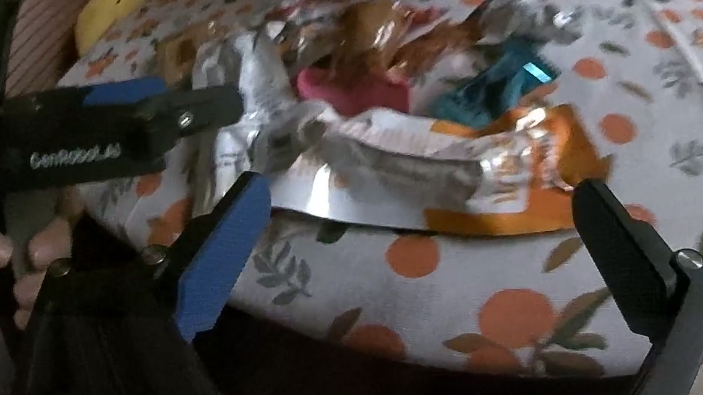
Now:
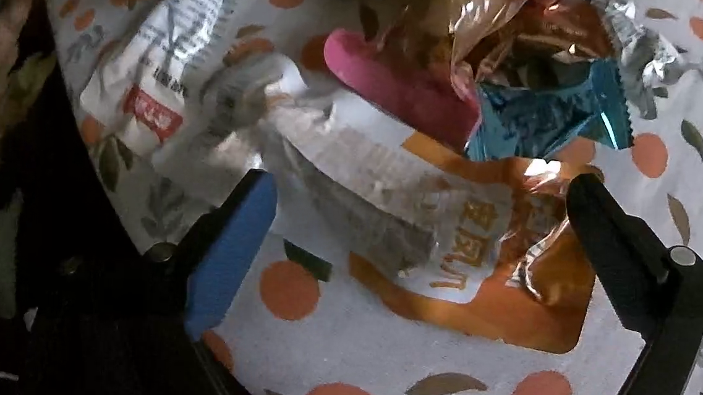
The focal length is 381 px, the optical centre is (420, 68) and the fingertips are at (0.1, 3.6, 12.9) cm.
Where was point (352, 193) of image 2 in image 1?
[412, 157]
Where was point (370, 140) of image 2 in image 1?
[406, 131]
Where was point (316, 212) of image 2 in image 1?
[385, 189]
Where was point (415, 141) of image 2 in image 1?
[438, 125]
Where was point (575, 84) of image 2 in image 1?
[501, 57]
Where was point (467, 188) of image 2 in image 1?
[487, 136]
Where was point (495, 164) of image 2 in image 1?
[496, 124]
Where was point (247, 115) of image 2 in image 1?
[305, 140]
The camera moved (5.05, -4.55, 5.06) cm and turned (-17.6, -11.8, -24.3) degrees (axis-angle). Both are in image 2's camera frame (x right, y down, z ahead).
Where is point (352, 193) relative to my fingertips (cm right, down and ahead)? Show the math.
Same point in image 1: (412, 157)
Lens distortion: small
With the camera's turn undone = (412, 157) rotated by (17.6, 11.8, 24.3) degrees = (478, 47)
Shift in y = 47 − 193 = -146 px
Pixels from centre = 47 − 68 = -21 px
Depth = (focal length × move down − pixels from centre × move ahead) / shift = (381 × (-4.55) − (-21) × 5.06) / (-146) = (-1733.55 − (-106.26)) / (-146) = -1627.29 / (-146) = 11.1 cm
Right of the camera ≈ -2.1 cm
Down from the camera ≈ 3.8 cm
Offset = (right, down, depth) − fingertips = (-2.1, 3.8, 11.1) − (0.1, 3.6, 12.9) = (-2.2, 0.2, -1.8) cm
Between the fingers? maybe
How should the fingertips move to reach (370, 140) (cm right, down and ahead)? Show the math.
Same point in image 1: (406, 131)
Lens distortion: small
With the camera's turn undone = (406, 131) rotated by (17.6, 11.8, 24.3) degrees = (483, 21)
Shift in y = 21 − 140 = -119 px
Pixels from centre = 21 − 68 = -47 px
Depth = (focal length × move down − pixels from centre × move ahead) / shift = (381 × (-4.55) − (-47) × 5.06) / (-119) = (-1733.55 − (-237.82)) / (-119) = -1495.73 / (-119) = 12.6 cm
Right of the camera = (x − centre x) × depth / focal length = (370 − 420) × 12.6 / 381 = -1.7 cm
Down from the camera = (y − centre y) × depth / focal length = (140 − 68) × 12.6 / 381 = 2.4 cm
Offset = (right, down, depth) − fingertips = (-1.7, 2.4, 12.6) − (0.1, 3.6, 12.9) = (-1.8, -1.2, -0.3) cm
Between the fingers? maybe
